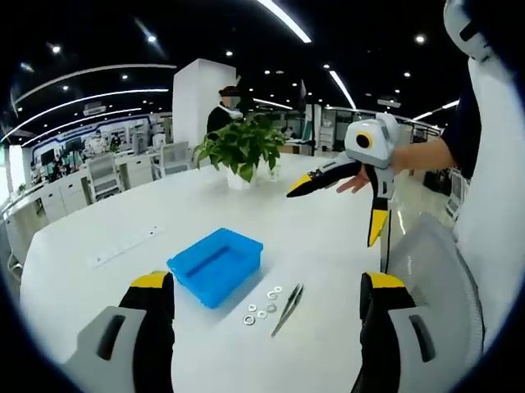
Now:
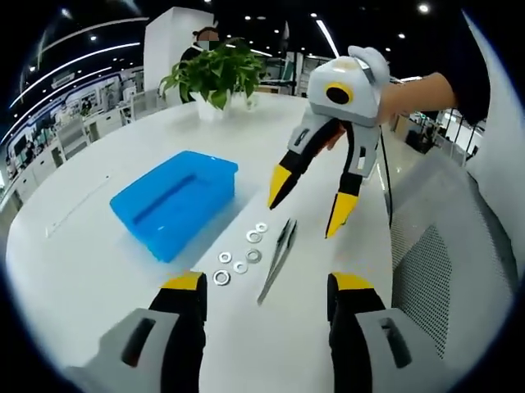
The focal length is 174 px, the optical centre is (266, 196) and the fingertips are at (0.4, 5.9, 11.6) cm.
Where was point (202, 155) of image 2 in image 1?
[235, 234]
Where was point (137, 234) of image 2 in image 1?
[189, 285]
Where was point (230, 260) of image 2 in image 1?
[255, 310]
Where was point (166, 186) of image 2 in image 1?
[208, 253]
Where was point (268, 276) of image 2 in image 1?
[280, 320]
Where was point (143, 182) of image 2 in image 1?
[193, 249]
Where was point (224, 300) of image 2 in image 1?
[250, 333]
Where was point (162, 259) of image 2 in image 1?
[207, 306]
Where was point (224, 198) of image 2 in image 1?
[252, 268]
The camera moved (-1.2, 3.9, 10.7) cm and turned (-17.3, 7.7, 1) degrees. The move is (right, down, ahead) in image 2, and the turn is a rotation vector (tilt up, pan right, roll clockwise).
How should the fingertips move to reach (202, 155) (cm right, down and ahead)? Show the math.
Same point in image 1: (235, 234)
Lens distortion: too large to triangulate
Depth ≈ 26.8 cm
Right of the camera ≈ -10.6 cm
Down from the camera ≈ -6.8 cm
Offset = (right, down, depth) - fingertips = (-10.6, -6.8, 26.8) - (0.4, 5.9, 11.6) = (-11.0, -12.7, 15.2) cm
Would closing now pinch that exact spot? no
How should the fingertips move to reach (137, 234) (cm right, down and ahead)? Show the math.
Same point in image 1: (189, 285)
Lens distortion: too large to triangulate
Depth ≈ 13.9 cm
Right of the camera ≈ -13.2 cm
Down from the camera ≈ 3.9 cm
Offset = (right, down, depth) - fingertips = (-13.2, 3.9, 13.9) - (0.4, 5.9, 11.6) = (-13.6, -2.0, 2.3) cm
Would closing now pinch that exact spot? no
